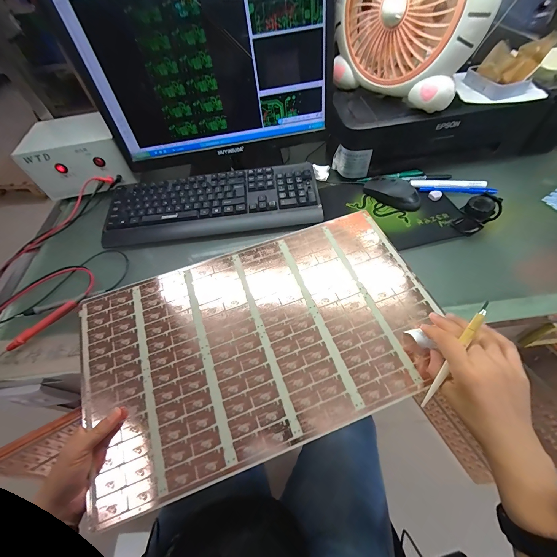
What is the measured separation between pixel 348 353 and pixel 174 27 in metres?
0.596

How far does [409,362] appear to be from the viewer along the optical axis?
1.141ft

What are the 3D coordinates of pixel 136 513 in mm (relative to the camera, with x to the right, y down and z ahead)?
(-164, 271, 298)

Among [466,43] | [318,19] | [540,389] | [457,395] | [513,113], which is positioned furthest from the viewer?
[540,389]

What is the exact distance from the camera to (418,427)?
0.944m

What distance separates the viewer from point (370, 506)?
42.8cm

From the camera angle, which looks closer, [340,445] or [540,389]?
[340,445]

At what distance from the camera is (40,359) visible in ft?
1.298

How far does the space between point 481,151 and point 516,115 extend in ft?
0.248

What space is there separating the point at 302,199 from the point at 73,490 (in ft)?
1.765

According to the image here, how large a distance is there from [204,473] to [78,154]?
667mm

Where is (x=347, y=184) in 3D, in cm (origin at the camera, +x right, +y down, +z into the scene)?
(15.1, -20.7, 56.8)

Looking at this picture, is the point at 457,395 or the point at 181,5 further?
the point at 181,5

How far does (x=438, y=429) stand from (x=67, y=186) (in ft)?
4.347

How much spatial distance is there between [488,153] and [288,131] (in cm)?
43.6

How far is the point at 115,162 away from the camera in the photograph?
0.591 metres

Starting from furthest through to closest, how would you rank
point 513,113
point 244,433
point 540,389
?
point 540,389 → point 513,113 → point 244,433

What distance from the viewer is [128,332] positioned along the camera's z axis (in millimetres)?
389

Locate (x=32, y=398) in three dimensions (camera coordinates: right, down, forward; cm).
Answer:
(-40.9, 19.8, 42.8)

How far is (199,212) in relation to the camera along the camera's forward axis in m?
0.516

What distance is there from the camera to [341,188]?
563mm

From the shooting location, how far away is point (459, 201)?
1.655ft

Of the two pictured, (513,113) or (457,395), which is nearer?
(457,395)
